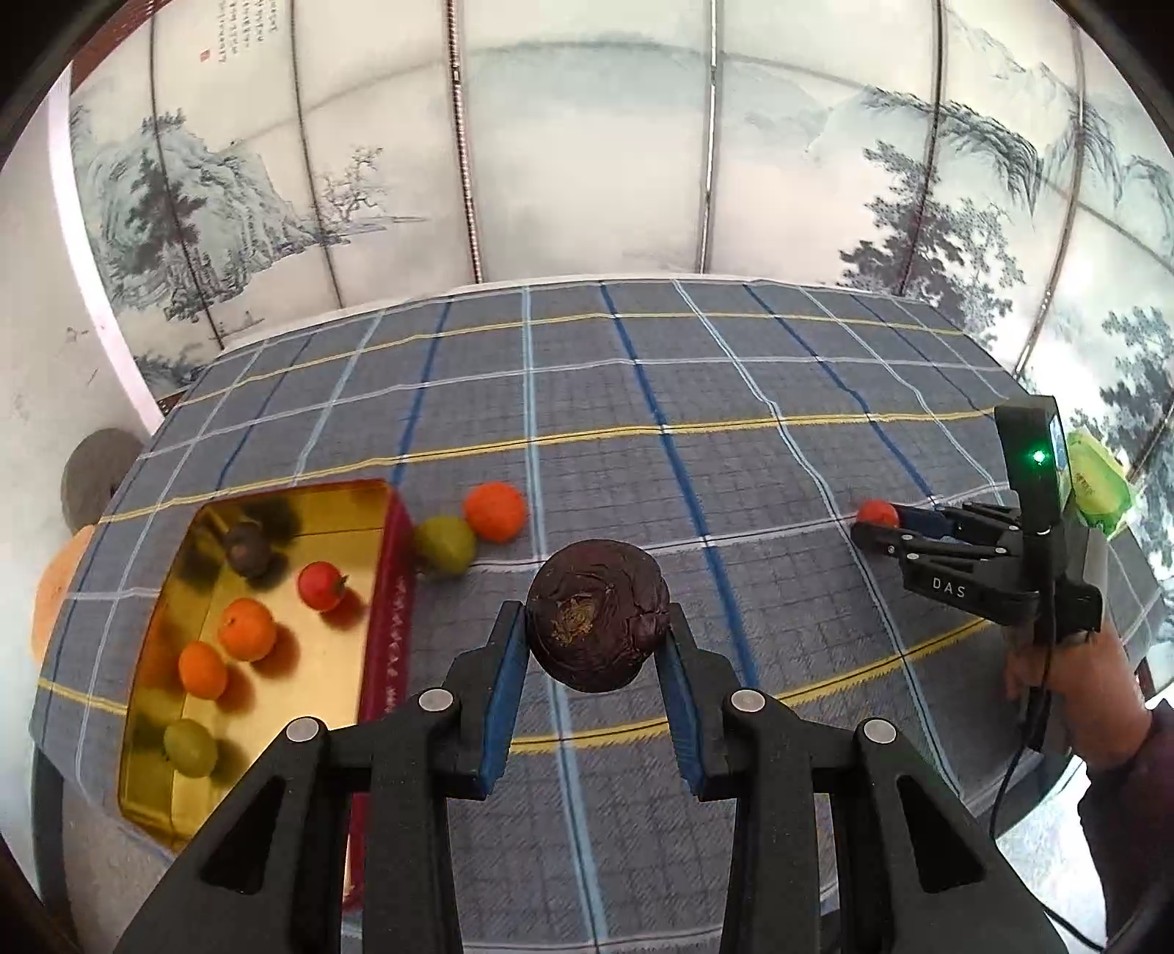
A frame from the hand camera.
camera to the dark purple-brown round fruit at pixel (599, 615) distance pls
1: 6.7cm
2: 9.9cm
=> 2: 9.9cm
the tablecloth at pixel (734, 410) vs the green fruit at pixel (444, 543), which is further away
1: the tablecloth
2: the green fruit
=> 1: the tablecloth
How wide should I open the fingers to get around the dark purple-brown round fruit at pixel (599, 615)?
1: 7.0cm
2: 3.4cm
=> 2: 3.4cm
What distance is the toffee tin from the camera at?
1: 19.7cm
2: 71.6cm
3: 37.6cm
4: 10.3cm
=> 1: 19.7cm
